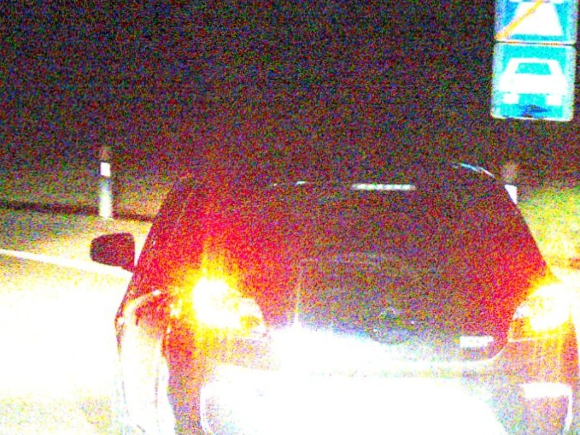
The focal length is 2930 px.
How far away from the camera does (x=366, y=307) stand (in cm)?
1023

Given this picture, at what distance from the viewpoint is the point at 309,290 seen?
33.1 feet

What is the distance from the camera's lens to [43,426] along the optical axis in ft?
52.9

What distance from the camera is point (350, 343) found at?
10200 mm

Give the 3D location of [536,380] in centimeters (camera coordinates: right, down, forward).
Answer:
(86, 57, 1022)

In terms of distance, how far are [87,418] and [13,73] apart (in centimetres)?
6089

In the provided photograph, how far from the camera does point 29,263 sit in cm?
3136

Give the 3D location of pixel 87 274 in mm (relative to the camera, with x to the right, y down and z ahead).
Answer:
(-2039, 571, 29770)

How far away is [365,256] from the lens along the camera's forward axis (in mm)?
10428

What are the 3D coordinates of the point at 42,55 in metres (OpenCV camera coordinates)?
(-6.71, -4.35, 80.00)

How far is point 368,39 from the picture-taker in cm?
4367

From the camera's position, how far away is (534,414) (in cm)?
1030

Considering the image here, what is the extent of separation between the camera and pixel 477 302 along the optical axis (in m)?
10.2
